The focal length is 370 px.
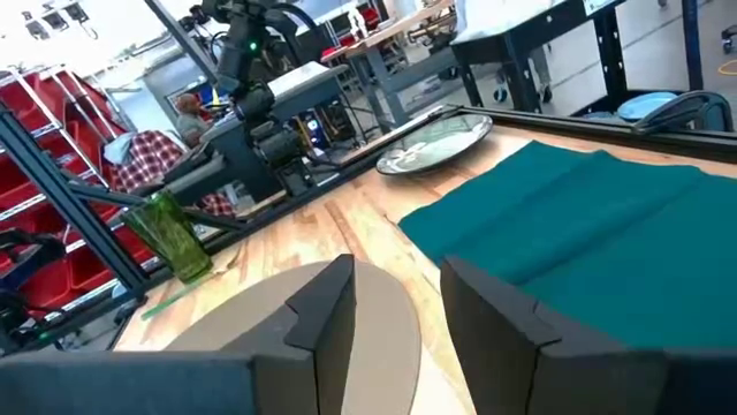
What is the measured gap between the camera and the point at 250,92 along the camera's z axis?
2.247 feet

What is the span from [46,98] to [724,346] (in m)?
2.720

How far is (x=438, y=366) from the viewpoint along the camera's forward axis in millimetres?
274

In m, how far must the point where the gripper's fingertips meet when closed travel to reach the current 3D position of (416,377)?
0.196

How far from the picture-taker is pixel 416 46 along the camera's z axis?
2450 mm

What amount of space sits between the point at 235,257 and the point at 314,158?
0.266m

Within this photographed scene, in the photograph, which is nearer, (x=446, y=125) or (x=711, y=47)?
(x=446, y=125)

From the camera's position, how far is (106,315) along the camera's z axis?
664mm

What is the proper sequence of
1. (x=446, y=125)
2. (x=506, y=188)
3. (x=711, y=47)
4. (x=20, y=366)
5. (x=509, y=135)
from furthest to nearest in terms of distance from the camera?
(x=711, y=47), (x=446, y=125), (x=509, y=135), (x=506, y=188), (x=20, y=366)

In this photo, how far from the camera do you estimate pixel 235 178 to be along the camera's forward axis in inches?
30.35

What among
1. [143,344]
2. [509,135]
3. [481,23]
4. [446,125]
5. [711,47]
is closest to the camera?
[143,344]

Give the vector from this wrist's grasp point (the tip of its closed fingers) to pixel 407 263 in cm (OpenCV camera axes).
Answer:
(3.4, 4.0, 29.4)

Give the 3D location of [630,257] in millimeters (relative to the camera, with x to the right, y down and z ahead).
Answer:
(202, 37, 281)

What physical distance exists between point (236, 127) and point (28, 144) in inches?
12.81

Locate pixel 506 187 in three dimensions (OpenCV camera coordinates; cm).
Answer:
(16.8, -2.6, 44.4)

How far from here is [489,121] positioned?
1.988 ft

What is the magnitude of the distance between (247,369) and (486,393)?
0.061 meters

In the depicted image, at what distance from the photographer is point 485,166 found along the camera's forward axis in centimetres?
52.5

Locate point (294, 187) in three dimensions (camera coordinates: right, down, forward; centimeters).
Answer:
(-14.1, -4.3, 73.8)

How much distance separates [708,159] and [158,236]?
0.714 meters

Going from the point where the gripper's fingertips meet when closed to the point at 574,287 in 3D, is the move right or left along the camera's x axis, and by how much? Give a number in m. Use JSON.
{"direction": "right", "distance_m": 0.147}

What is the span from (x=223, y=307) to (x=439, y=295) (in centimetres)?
30.0

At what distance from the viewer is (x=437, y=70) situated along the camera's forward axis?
7.311ft

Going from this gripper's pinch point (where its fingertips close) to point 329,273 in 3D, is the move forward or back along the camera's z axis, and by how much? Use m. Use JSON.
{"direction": "back", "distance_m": 0.019}

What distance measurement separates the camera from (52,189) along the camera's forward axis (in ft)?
2.013

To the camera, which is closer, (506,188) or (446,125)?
(506,188)
